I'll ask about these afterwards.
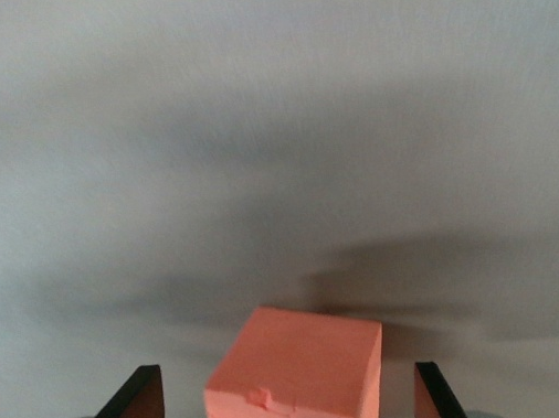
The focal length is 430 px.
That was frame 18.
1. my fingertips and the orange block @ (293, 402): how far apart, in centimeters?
2.3 cm
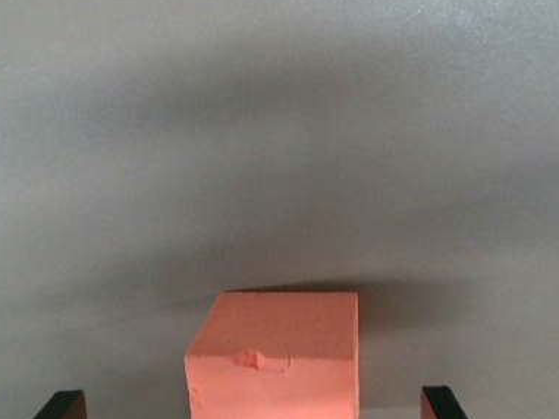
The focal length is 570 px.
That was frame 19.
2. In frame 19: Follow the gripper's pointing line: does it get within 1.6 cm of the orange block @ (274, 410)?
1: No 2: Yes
1
